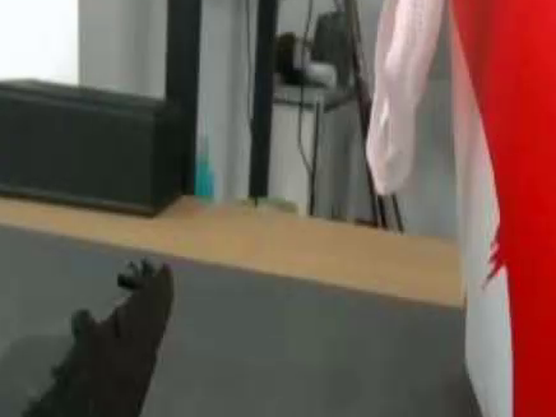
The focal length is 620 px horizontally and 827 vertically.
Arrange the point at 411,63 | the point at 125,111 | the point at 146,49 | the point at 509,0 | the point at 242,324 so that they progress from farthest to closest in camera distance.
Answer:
the point at 146,49 > the point at 125,111 > the point at 242,324 > the point at 411,63 > the point at 509,0

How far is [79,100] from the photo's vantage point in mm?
755

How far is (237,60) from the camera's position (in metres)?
1.595

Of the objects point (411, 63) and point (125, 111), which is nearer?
point (411, 63)

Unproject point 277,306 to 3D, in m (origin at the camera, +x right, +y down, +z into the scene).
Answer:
(0.002, 0.064, 0.540)

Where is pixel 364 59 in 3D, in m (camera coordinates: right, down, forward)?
(0.404, -0.506, 2.859)

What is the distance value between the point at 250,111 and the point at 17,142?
0.993 meters

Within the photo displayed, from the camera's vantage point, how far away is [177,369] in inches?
16.90

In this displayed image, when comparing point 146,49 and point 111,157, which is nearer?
point 111,157

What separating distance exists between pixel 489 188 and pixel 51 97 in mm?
630

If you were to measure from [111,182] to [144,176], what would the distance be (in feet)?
0.127

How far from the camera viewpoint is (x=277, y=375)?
42.7 cm

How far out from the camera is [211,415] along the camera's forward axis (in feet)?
1.245

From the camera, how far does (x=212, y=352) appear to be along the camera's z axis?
1.483 feet

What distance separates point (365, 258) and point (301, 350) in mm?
243

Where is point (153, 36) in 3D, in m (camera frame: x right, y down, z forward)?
(-0.199, -0.213, 1.112)

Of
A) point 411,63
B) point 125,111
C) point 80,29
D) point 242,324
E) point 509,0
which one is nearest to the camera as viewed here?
point 509,0

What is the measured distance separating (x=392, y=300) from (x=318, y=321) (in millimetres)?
95

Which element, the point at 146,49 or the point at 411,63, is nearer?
the point at 411,63

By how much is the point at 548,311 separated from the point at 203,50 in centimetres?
124.0

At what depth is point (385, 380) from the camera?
1.423 feet

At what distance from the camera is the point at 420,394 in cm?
41.8

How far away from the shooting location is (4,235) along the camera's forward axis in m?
0.647
